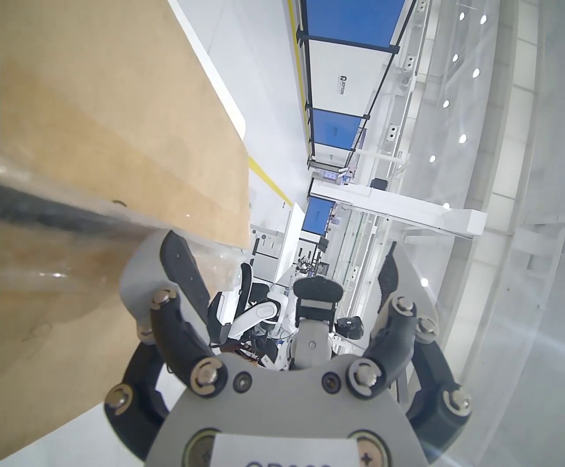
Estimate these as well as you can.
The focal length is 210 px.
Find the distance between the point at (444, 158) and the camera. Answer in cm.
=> About 747.9 cm
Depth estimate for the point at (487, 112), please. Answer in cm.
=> About 629.5 cm
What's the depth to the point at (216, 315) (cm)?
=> About 172.9 cm
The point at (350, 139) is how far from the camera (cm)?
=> About 452.1 cm
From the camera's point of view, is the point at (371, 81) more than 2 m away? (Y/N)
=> Y
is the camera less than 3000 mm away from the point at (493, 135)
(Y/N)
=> N
